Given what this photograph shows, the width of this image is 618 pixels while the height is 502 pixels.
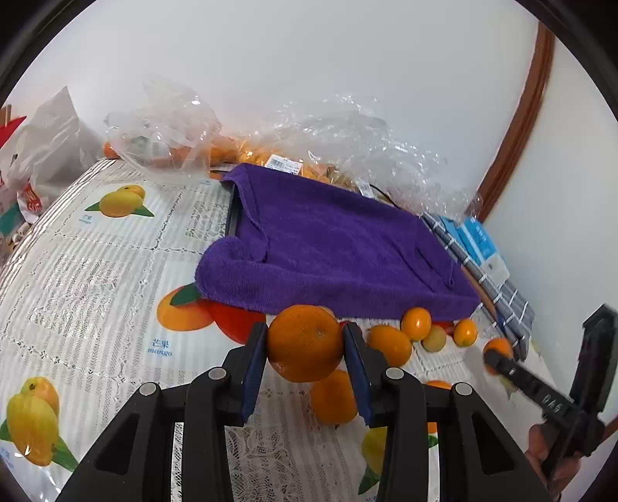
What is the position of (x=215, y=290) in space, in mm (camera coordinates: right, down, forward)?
(-63, 16, 159)

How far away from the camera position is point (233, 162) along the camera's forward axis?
0.373 metres

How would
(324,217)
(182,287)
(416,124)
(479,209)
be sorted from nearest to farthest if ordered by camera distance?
1. (182,287)
2. (324,217)
3. (416,124)
4. (479,209)

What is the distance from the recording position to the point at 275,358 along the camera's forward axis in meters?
0.106

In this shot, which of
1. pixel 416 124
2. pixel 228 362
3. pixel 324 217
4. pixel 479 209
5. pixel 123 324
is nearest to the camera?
pixel 228 362

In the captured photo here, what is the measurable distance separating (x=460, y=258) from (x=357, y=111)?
0.354 m

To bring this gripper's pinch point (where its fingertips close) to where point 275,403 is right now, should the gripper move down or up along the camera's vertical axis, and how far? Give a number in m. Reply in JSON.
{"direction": "down", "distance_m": 0.049}

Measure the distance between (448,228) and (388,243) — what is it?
0.602 ft

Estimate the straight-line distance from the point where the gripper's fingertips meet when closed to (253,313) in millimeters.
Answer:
58

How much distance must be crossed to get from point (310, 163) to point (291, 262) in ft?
0.796

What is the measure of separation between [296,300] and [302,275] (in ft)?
0.065

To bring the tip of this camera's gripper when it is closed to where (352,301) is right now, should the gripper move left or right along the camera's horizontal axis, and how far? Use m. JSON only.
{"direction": "right", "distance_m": 0.038}

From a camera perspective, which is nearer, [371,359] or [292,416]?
[371,359]

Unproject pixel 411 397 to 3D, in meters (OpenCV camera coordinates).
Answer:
(0.034, 0.042, 0.062)

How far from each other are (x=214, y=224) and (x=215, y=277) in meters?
0.103

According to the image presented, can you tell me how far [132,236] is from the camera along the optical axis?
7.05 inches

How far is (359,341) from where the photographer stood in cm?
9.7

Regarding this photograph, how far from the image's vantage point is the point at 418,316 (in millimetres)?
202

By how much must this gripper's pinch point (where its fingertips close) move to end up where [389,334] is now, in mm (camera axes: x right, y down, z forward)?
(67, 18, 43)

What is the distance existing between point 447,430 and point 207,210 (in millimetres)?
278

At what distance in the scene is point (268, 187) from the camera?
303 mm

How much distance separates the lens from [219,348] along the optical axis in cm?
14.3

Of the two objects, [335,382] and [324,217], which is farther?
[324,217]

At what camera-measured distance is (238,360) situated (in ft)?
0.275

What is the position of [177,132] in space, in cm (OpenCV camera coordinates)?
(-14.9, -15.9, 21.5)

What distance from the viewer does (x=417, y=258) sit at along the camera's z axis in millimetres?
340

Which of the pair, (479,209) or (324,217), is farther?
(479,209)
